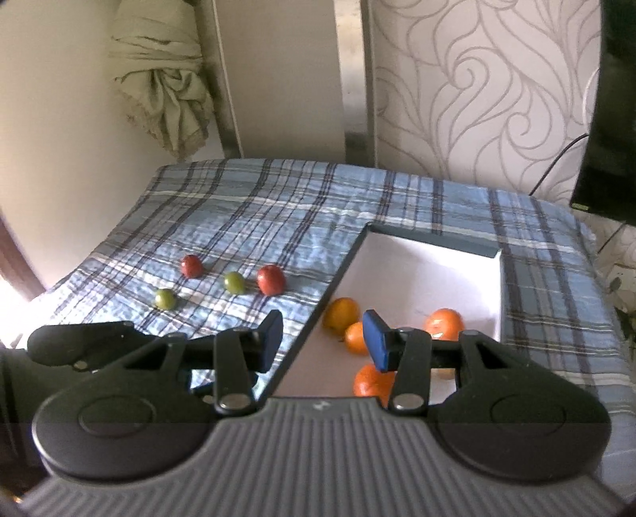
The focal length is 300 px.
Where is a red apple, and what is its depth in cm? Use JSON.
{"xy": [270, 278], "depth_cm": 32.4}
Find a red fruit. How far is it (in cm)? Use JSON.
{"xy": [190, 264], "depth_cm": 36.1}
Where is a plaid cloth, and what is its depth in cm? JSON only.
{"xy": [241, 214], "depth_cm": 48.0}
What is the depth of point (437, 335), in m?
0.240
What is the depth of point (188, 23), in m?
0.475
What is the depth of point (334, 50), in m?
0.485
